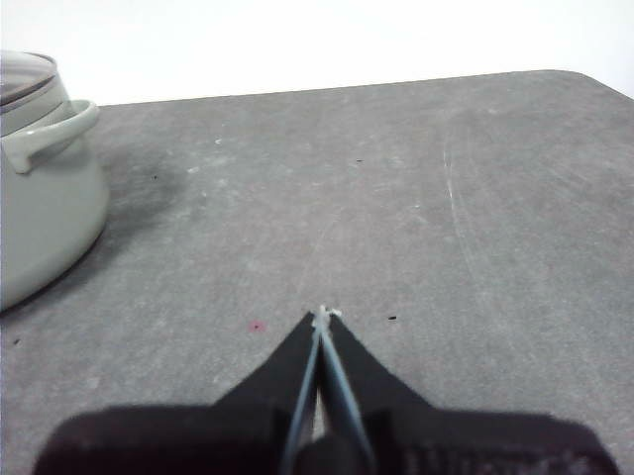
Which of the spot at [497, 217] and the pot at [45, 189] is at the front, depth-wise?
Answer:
pot at [45, 189]
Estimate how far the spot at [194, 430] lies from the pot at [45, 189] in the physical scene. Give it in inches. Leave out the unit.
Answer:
12.1
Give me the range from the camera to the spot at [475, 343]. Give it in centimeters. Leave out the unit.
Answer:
26.9
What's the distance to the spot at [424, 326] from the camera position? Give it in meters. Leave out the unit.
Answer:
0.284
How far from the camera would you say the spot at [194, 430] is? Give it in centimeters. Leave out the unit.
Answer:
5.4
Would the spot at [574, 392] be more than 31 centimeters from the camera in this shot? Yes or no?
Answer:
no
